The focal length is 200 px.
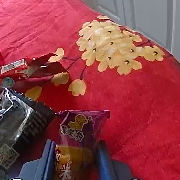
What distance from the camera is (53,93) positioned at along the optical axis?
16.3 centimetres

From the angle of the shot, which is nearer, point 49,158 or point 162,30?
point 49,158

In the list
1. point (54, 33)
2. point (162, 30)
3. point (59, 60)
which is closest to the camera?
point (59, 60)

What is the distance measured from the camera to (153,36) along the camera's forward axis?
0.820 meters

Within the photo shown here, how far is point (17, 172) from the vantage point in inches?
4.62

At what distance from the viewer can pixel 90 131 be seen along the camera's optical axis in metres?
0.116

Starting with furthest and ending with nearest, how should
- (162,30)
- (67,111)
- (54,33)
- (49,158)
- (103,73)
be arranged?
(162,30) → (54,33) → (103,73) → (67,111) → (49,158)

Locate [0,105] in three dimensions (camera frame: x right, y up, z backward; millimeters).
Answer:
(-68, -11, -140)

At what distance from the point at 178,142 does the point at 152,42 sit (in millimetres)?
99

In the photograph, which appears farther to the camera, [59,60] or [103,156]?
[59,60]

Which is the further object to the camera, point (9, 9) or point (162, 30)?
point (162, 30)

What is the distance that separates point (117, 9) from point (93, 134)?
100.0 centimetres

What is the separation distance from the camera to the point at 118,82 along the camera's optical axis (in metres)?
0.149

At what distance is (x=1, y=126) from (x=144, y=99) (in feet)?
0.322

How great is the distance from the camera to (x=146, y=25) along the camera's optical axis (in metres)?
0.830

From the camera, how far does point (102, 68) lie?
0.162 m

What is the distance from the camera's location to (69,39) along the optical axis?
0.201 metres

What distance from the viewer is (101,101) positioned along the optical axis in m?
0.144

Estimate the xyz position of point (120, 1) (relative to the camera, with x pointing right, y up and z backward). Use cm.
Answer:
(15.9, 44.5, -91.7)

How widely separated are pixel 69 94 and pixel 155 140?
0.252 feet

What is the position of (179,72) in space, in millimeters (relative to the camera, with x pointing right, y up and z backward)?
(71, 15, -146)

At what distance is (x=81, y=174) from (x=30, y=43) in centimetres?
16.9

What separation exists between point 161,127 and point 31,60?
0.372 feet
